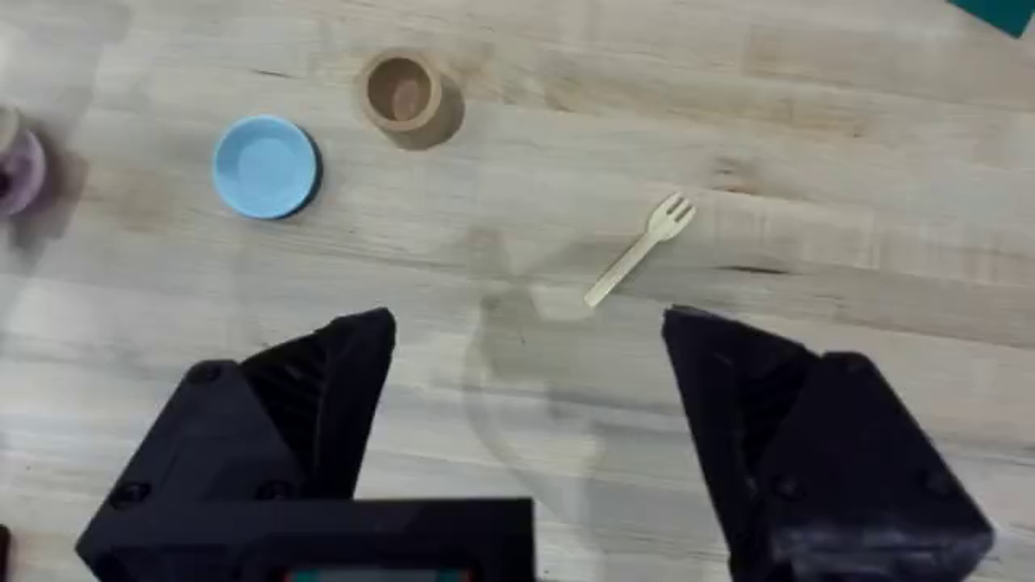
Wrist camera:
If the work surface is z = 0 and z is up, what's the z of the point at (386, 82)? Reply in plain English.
It's 3.9 centimeters up.
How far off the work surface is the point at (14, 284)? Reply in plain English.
Its height is 0.0 centimeters.
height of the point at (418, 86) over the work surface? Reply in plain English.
It's 3.1 centimeters up.
